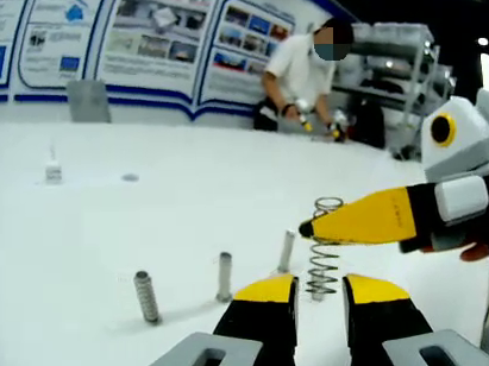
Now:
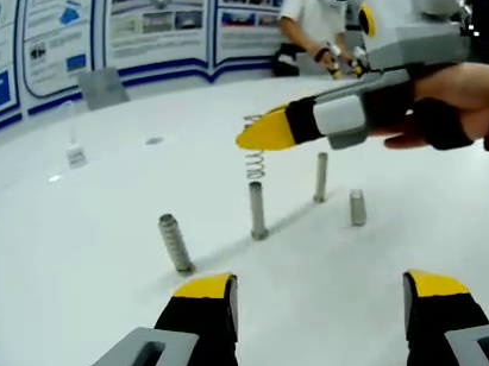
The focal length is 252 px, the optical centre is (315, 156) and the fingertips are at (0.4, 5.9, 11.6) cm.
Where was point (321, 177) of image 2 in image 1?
[287, 252]
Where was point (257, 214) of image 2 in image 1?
[224, 280]
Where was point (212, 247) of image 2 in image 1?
[178, 302]
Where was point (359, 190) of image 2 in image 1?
[321, 268]
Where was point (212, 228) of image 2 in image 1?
[179, 285]
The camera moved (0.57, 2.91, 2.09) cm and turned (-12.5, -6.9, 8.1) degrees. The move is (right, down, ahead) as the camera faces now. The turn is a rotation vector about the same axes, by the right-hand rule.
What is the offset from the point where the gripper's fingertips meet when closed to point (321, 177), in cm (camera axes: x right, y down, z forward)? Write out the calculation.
Same point in image 1: (287, 252)
Lens distortion: too large to triangulate
Estimated depth: about 28.1 cm
Right of the camera = (x - centre x) * depth / focal length = (321 - 315) * 28.1 / 252 = 0.7 cm
Down from the camera = (y - centre y) * depth / focal length = (177 - 156) * 28.1 / 252 = 2.3 cm
Offset = (right, down, depth) - fingertips = (0.7, 2.3, 28.1) - (0.4, 5.9, 11.6) = (0.3, -3.6, 16.5) cm
If I closed now, would that point be between the fingertips? no
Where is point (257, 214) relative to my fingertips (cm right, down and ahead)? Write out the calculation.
Same point in image 1: (224, 280)
Lens distortion: too large to triangulate
Estimated depth: about 21.7 cm
Right of the camera: about -5.1 cm
Down from the camera: about 5.2 cm
Offset = (right, down, depth) - fingertips = (-5.1, 5.2, 21.7) - (0.4, 5.9, 11.6) = (-5.5, -0.7, 10.1) cm
If I closed now, would that point be between the fingertips? no
